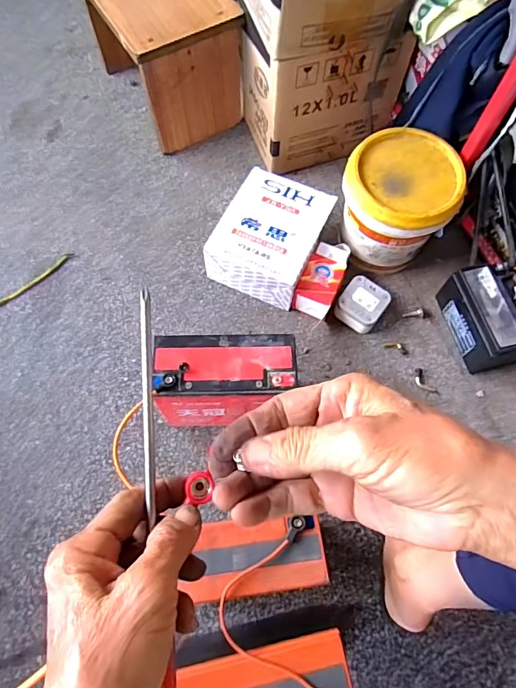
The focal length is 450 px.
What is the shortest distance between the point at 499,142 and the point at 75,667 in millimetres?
772

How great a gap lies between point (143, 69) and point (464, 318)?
2.134 feet

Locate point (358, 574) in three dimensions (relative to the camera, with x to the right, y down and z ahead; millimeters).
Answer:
(139, 318, 617)

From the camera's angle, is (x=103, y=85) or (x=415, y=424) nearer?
(x=415, y=424)

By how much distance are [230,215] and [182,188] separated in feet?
0.606

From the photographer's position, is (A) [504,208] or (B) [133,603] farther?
(A) [504,208]

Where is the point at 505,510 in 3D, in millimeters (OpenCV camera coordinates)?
(104, 70, 189)

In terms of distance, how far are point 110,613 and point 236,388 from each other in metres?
0.363

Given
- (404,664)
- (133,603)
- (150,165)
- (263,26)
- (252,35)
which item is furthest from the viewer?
(150,165)

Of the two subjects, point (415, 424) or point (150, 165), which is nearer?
point (415, 424)

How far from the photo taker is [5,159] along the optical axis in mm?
877

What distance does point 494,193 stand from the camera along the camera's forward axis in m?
0.704

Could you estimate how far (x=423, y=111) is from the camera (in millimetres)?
695

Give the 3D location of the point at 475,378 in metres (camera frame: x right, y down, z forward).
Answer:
(0.352, 0.056, 0.730)

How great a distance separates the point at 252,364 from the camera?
54.7 centimetres

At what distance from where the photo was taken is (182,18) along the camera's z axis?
0.723 metres

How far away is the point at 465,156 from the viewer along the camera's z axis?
684 mm

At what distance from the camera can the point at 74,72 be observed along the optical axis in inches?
37.97

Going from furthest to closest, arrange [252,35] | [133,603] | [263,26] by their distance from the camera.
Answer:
[252,35], [263,26], [133,603]

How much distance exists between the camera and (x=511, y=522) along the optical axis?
19.0 centimetres

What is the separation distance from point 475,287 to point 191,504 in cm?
59.1

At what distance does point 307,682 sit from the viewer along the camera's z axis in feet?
1.403

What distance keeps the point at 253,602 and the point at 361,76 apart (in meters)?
0.809
